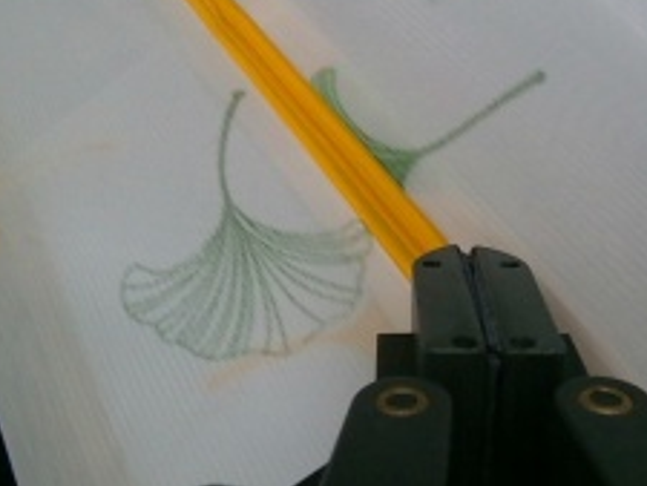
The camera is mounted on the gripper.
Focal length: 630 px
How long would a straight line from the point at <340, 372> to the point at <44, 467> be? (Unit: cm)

6.6 centimetres

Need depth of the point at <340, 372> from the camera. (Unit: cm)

12.7 centimetres

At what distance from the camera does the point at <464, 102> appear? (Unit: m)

0.139 metres

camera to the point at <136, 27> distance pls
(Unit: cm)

18.5 centimetres

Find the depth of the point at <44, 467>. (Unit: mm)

139 millimetres

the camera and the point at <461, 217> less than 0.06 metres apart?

no

